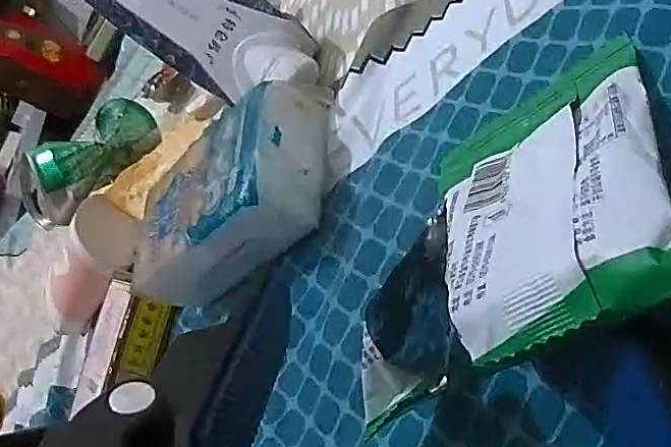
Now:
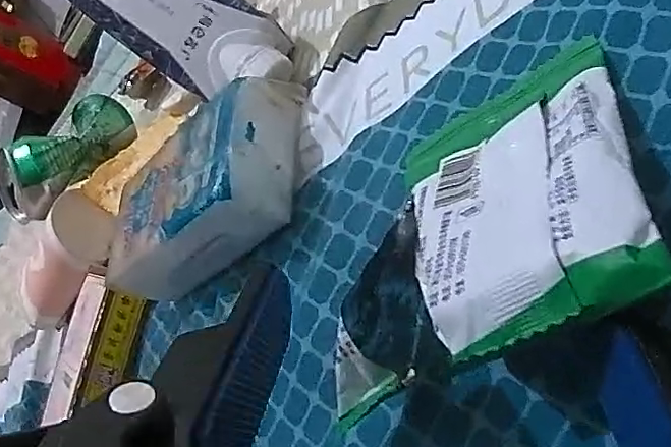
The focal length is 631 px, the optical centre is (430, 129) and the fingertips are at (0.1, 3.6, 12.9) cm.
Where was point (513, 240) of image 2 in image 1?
[537, 243]
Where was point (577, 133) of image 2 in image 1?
[606, 134]
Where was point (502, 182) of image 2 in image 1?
[530, 185]
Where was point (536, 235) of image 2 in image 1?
[559, 237]
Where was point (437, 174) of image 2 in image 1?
[469, 179]
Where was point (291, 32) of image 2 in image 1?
[316, 33]
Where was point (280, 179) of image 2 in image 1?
[308, 184]
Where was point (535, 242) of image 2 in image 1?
[557, 245]
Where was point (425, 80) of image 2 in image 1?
[454, 82]
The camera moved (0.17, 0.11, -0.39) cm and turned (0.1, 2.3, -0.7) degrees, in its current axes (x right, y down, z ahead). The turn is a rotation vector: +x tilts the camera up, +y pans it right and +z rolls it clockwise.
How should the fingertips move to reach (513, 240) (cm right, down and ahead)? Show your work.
Match in image 1: (537, 243)
Lens distortion: too large to triangulate
Estimated depth ≈ 12.4 cm
Right of the camera = (x - centre x) · depth / focal length = (513 - 430) · 12.4 / 631 = 1.6 cm
Down from the camera = (y - centre y) · depth / focal length = (240 - 129) · 12.4 / 631 = 2.2 cm
Offset = (right, down, depth) - fingertips = (1.6, 2.2, 12.4) - (0.1, 3.6, 12.9) = (1.5, -1.4, -0.5) cm
Between the fingers? maybe
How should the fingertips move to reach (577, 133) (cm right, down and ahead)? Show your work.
Match in image 1: (606, 134)
Lens distortion: too large to triangulate
Estimated depth ≈ 13.5 cm
Right of the camera = (x - centre x) · depth / focal length = (577 - 430) · 13.5 / 631 = 3.1 cm
Down from the camera = (y - centre y) · depth / focal length = (133 - 129) · 13.5 / 631 = 0.1 cm
Offset = (right, down, depth) - fingertips = (3.1, 0.1, 13.5) - (0.1, 3.6, 12.9) = (3.0, -3.5, 0.6) cm
Between the fingers? no
